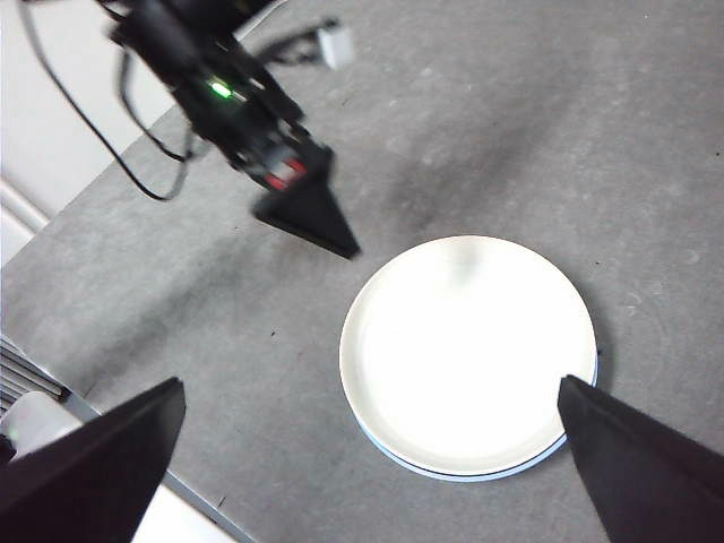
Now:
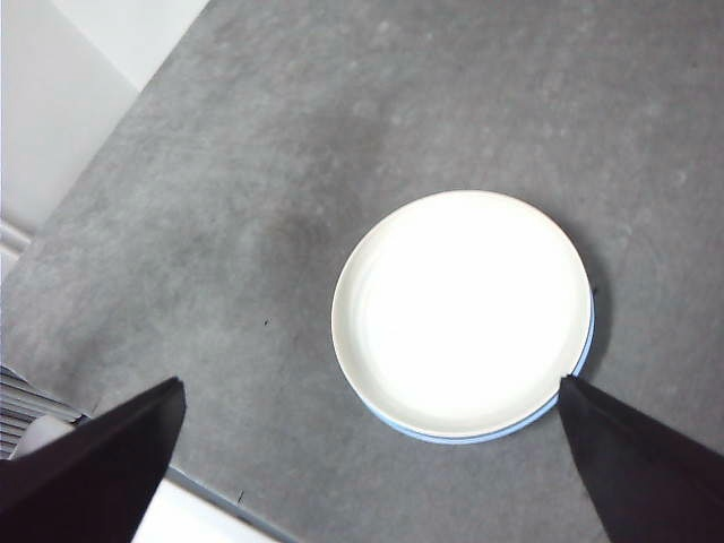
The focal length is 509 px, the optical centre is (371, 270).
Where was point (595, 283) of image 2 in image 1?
[600, 345]
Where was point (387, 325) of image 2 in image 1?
[392, 354]
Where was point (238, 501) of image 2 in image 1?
[218, 506]
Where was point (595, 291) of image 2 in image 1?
[600, 352]
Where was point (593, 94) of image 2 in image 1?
[618, 166]
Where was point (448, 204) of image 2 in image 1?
[467, 247]
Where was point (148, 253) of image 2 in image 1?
[166, 249]
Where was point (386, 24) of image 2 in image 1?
[429, 70]
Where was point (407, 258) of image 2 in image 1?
[421, 292]
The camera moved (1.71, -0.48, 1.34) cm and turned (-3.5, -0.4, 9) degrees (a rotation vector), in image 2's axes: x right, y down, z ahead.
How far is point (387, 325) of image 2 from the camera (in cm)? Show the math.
Same point in image 1: (392, 354)
Lens distortion: small
Corrected for the turn = (392, 354) rotated by (3.5, 0.4, -9) degrees = (406, 318)
Shift in x = 406 − 387 = 19 px
Pixels from centre = 406 − 371 = 35 px
Depth = (focal length × move right − pixels from centre × move ahead) ÷ shift = (509 × 1.71 − 35 × 1.34) ÷ 19 = (870.39 − 46.9) ÷ 19 = 823.49 ÷ 19 = 43.3 cm
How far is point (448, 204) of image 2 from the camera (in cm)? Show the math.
Same point in image 1: (467, 247)
Lens distortion: small
Corrected for the turn = (467, 247) rotated by (3.5, 0.4, -9) degrees = (464, 201)
Shift in x = 464 − 448 = 16 px
Pixels from centre = 464 − 371 = 93 px
Depth = (focal length × move right − pixels from centre × move ahead) ÷ shift = (509 × 1.71 − 93 × 1.34) ÷ 16 = (870.39 − 124.62) ÷ 16 = 745.77 ÷ 16 = 46.6 cm
